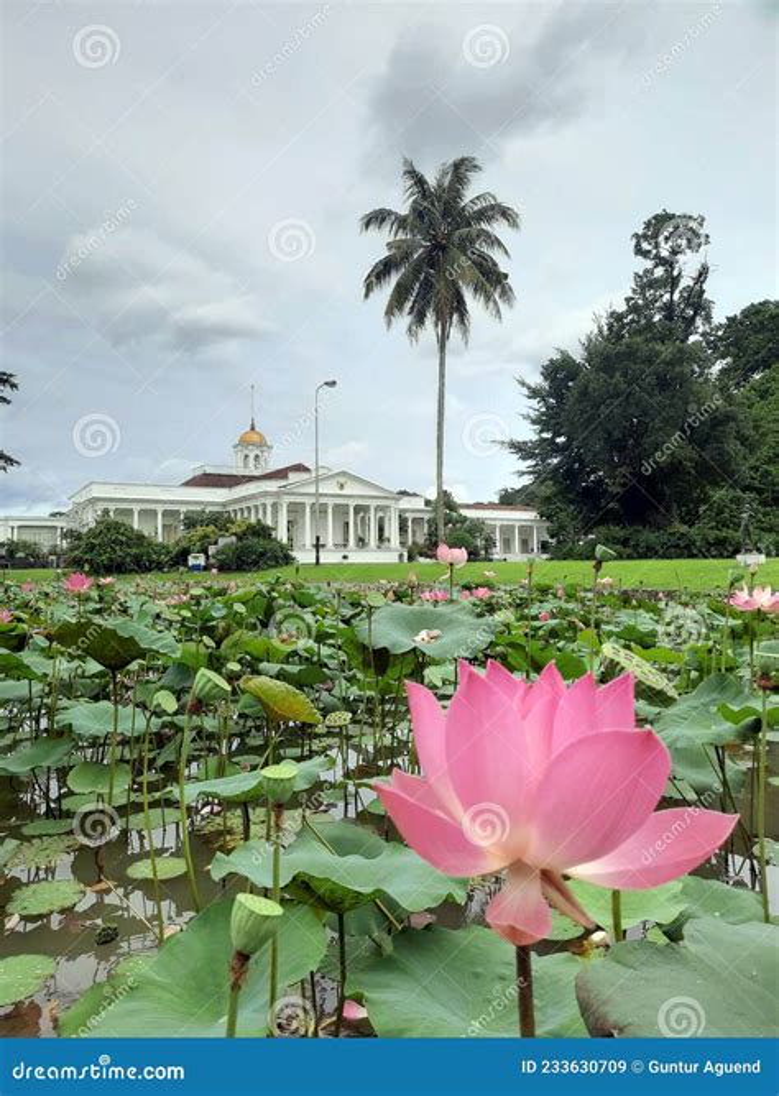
**Question:** I need the actual distance from the lily pad located at [198, 981] to the green stem located at [763, 809], not the on-screen one. Measure in m.
**Answer:** 0.570 m

**Question:** Please tell me the depth of the green stem located at [763, 809] as seen from the camera. Measure in m.
**Answer:** 0.970 m

